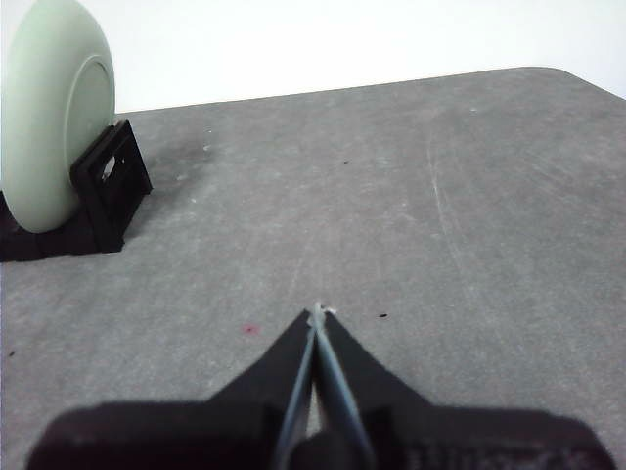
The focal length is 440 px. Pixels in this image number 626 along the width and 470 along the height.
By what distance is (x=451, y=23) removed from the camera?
0.67 m

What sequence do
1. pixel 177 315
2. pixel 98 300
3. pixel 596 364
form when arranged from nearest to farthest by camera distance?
1. pixel 596 364
2. pixel 177 315
3. pixel 98 300

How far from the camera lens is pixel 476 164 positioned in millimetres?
452

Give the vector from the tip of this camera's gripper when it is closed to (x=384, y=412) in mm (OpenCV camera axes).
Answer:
(9, -1, -71)

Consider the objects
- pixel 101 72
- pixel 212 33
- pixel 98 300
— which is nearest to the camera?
pixel 98 300

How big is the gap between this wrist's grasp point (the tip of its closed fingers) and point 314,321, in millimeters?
16

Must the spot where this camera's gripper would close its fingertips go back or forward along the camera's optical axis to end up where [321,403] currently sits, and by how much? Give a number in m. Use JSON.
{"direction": "back", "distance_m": 0.019}

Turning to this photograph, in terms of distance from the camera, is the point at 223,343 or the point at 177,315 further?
the point at 177,315

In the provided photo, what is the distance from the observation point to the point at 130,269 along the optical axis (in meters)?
0.36

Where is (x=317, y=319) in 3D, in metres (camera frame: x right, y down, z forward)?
(-0.001, 0.024, 0.120)

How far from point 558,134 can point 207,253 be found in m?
0.40

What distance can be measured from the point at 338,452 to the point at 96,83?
15.52 inches

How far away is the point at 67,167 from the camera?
34.2cm

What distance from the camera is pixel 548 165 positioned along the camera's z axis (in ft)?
1.42

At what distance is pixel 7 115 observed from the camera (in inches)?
11.12

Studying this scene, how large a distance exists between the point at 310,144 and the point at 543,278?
31.9 cm

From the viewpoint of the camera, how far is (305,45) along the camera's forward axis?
676 mm

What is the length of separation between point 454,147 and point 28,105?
15.54 inches

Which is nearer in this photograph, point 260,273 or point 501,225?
point 260,273

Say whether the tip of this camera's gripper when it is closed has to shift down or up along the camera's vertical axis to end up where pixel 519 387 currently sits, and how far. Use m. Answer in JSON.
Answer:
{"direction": "down", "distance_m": 0.056}

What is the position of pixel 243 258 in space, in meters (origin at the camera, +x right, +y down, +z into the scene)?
(-0.063, 0.020, 0.356)

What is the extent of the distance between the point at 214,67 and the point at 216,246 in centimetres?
42.1

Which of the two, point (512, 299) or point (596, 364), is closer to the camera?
point (596, 364)

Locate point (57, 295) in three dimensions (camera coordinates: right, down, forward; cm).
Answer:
(-20.1, 4.7, 33.8)

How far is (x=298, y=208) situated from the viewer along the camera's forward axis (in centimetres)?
41.4

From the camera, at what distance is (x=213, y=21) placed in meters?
0.65

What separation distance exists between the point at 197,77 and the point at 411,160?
40.0cm
